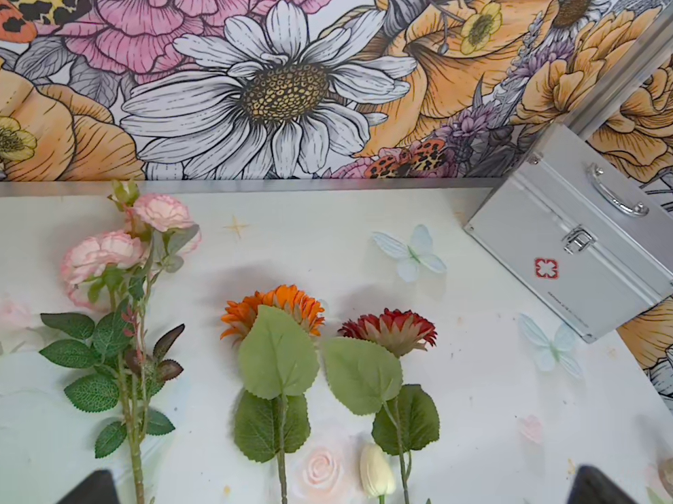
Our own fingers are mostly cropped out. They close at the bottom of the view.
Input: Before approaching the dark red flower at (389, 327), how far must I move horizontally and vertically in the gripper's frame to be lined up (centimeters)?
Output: 4.2cm right and 20.6cm down
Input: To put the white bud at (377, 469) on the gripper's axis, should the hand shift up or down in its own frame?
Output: Down
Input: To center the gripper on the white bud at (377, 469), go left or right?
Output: Right
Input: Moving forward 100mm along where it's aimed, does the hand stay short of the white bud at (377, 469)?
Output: Yes
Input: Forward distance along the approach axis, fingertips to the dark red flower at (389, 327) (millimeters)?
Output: Approx. 327mm
